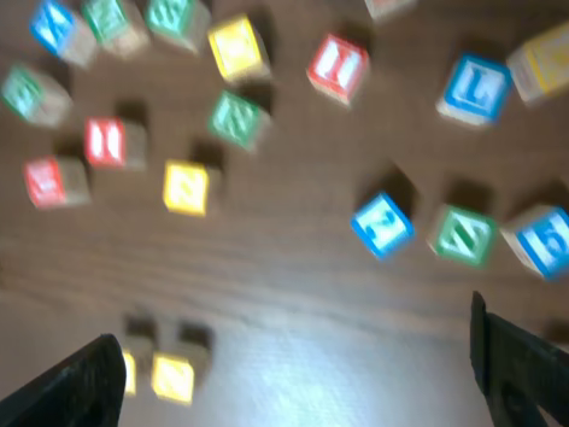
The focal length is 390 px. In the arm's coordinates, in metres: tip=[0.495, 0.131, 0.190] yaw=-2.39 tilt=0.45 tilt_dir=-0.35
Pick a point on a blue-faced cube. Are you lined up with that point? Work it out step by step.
Blue-faced cube: at (381, 224)
Spot straight below the gripper: (344, 256)
Error right in the image ~ 0.025 m
Error up in the image ~ 0.025 m
Image right, in the arm's axes = (cos(yaw), sin(yaw)) = (cos(-2.39), sin(-2.39)) = (-0.731, -0.683)
Image up, in the arm's axes = (-sin(yaw), cos(yaw)) = (0.683, -0.731)
Move = error right * image right + error up * image up = 0.025 * (-0.731, -0.683) + 0.025 * (0.683, -0.731) = (-0.001, -0.035) m
Goal = tip + move = (0.495, 0.131) + (-0.001, -0.035) = (0.494, 0.096) m
Length of the move = sqrt((-0.001)**2 + (-0.035)**2) = 0.035 m
Lined up (within 0.02 m)? 0.035 >= 0.02, so no
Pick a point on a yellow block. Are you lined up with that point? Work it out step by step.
Yellow block: at (186, 186)
Spot straight below the gripper: (344, 256)
Error right in the image ~ -0.109 m
Error up in the image ~ 0.049 m
Image right, in the arm's axes = (cos(yaw), sin(yaw)) = (cos(-2.39), sin(-2.39)) = (-0.731, -0.683)
Image up, in the arm's axes = (-sin(yaw), cos(yaw)) = (0.683, -0.731)
Move = error right * image right + error up * image up = -0.109 * (-0.731, -0.683) + 0.049 * (0.683, -0.731) = (0.113, 0.039) m
Goal = tip + move = (0.495, 0.131) + (0.113, 0.039) = (0.608, 0.170) m
Length of the move = sqrt(0.113**2 + 0.039**2) = 0.120 m
Lined up (within 0.02 m)? 0.120 >= 0.02, so no
